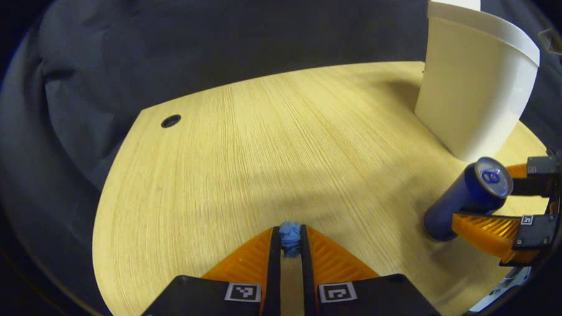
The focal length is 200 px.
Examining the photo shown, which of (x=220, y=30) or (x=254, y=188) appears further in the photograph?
(x=220, y=30)

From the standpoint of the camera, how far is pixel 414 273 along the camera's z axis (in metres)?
0.125

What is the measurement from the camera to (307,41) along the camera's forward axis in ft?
1.492

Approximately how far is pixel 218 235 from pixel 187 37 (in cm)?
49.8

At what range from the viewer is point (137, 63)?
0.367 metres

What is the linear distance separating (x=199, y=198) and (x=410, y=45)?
2.762 feet

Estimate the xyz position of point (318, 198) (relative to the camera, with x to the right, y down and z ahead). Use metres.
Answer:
(0.048, 0.059, 0.244)

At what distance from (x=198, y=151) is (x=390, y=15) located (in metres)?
0.707

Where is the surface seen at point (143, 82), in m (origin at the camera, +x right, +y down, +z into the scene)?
(-0.399, -0.234, 0.422)

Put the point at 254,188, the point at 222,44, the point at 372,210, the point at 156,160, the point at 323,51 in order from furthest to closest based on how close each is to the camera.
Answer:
the point at 323,51
the point at 222,44
the point at 156,160
the point at 254,188
the point at 372,210

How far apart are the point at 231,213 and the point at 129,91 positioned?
1.709 ft

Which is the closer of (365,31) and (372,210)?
(372,210)

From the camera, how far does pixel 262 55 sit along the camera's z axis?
0.469 meters

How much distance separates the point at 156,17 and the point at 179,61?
6.59 inches

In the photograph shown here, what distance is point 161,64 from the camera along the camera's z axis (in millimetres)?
403

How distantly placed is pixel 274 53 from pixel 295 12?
14.8cm

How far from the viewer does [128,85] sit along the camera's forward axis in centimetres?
40.9

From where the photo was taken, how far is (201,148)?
0.341 meters

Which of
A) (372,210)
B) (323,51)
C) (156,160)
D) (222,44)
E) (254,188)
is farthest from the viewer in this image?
(323,51)

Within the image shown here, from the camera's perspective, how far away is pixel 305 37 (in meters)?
0.444

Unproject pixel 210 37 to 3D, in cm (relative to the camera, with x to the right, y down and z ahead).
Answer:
(-18.5, -34.0, 38.6)

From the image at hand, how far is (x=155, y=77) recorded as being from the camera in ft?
1.396

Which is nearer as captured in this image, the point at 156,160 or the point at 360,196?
the point at 360,196
